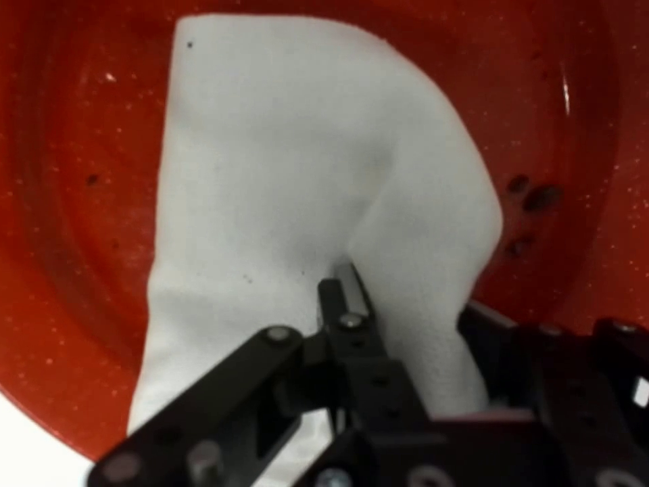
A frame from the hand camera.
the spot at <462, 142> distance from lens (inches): 5.8
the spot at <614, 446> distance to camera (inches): 3.1
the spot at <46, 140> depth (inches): 6.2
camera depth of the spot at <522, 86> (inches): 6.7
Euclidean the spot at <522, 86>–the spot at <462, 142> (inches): 1.6
